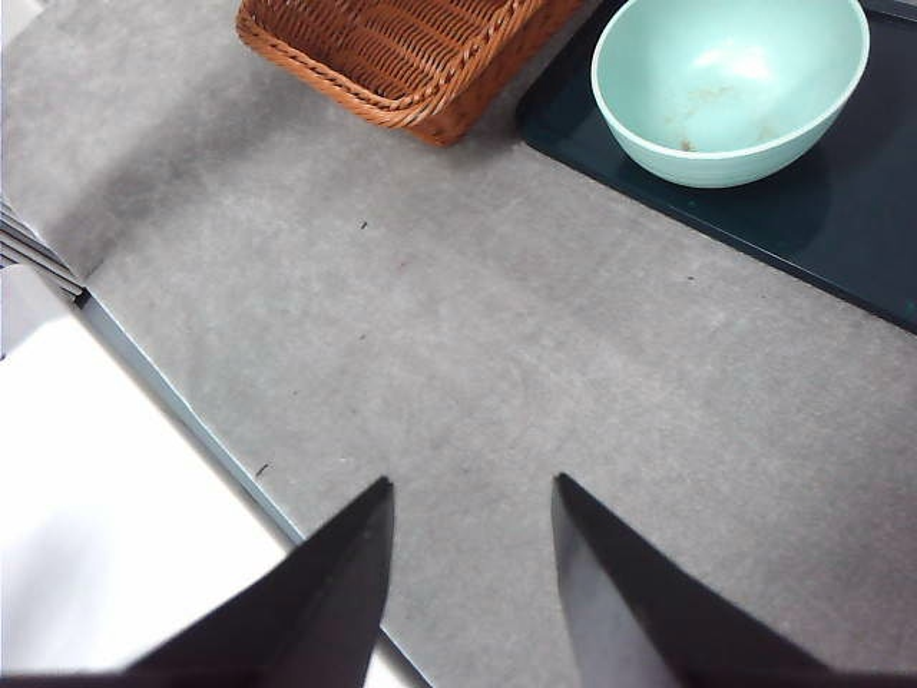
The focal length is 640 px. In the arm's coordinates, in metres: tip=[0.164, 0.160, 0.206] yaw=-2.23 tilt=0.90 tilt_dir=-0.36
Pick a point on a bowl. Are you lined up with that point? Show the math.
Bowl: at (714, 92)
Going straight down, the gripper lands at: (615, 601)
Error right in the image ≈ 0.080 m
Error up in the image ≈ 0.256 m
Image right, in the arm's axes = (cos(yaw), sin(yaw)) = (cos(-2.23), sin(-2.23)) = (-0.612, -0.790)
Image up, in the arm's axes = (-sin(yaw), cos(yaw)) = (0.790, -0.612)
Move = error right × image right + error up × image up = 0.080 × (-0.612, -0.790) + 0.256 × (0.790, -0.612) = (0.153, -0.220) m
Goal = tip + move = (0.164, 0.160) + (0.153, -0.220) = (0.317, -0.060) m
Distance to move = √(0.153² + (-0.220)²) = 0.268 m
Lined up (within 0.02 m)? 0.268 ≥ 0.02, so no
